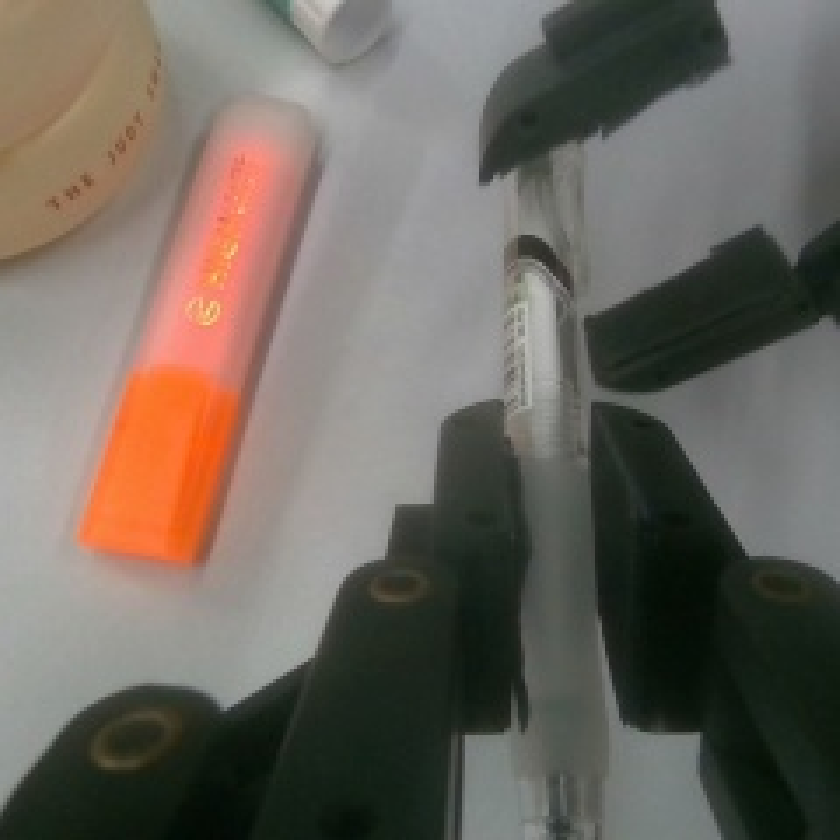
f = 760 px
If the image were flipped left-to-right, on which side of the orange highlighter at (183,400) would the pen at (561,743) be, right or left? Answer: Left.
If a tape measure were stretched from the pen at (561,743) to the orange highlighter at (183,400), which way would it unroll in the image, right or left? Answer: Left.
